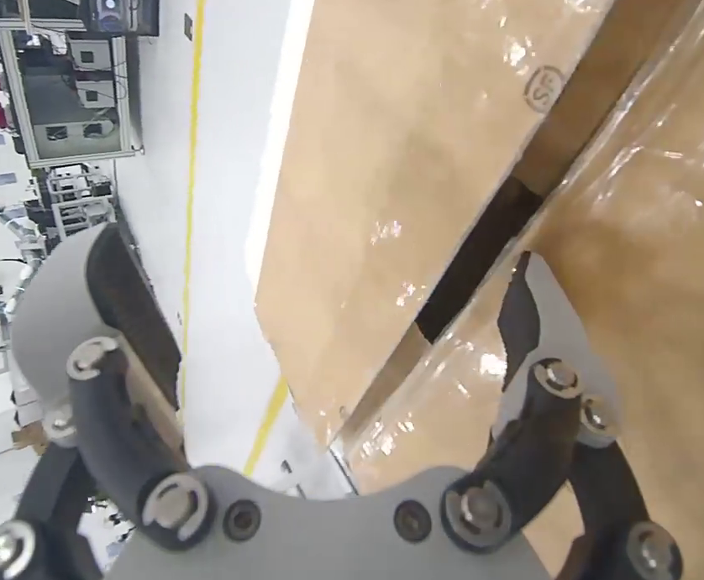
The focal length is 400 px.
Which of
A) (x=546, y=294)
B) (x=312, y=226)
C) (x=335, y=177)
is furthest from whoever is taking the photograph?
(x=312, y=226)

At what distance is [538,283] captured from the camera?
0.104 metres

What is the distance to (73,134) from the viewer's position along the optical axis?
286.4 centimetres

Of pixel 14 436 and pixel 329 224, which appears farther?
pixel 14 436

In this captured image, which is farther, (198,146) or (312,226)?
(198,146)

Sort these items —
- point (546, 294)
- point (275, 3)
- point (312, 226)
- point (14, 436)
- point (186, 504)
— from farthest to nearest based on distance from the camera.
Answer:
1. point (14, 436)
2. point (275, 3)
3. point (312, 226)
4. point (546, 294)
5. point (186, 504)

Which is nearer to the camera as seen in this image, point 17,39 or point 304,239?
point 304,239

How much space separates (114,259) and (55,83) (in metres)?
3.821

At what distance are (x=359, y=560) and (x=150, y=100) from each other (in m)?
3.343

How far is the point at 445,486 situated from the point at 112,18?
9.788 feet

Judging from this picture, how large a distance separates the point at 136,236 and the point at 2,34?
249.2cm

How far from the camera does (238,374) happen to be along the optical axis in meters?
2.946

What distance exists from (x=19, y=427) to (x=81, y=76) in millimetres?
5083

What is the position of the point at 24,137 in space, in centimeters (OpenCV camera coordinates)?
(-238.4, -108.9, 260.9)

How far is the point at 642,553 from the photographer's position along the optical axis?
6.9cm

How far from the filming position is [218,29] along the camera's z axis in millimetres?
1711

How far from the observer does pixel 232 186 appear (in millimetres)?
2095

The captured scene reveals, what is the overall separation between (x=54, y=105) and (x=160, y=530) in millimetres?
3803

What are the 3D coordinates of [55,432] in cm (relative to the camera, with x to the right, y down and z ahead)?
(-5.8, 2.8, 7.7)

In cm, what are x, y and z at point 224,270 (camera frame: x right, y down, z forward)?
(-82.0, -12.3, 256.6)

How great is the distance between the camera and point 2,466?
5.254m

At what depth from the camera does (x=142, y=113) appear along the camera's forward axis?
2.944m

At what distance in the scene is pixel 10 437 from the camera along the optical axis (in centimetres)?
540.6
